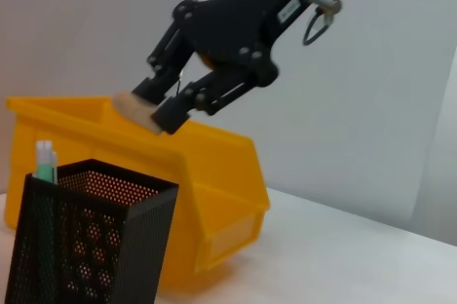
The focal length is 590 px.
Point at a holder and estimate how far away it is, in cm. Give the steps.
Pixel: (86, 257)
Opposite edges: (14, 242), (160, 273)
Size in the image = √((160 - 14)² + (273 - 242)²) = 149 px
Actual size ≈ 9.8 cm
Depth = focal length · actual size / size in the image = 590 · 9.8 / 149 = 38.8 cm
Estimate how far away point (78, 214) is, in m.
0.358
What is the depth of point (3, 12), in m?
0.587
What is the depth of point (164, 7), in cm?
85.8
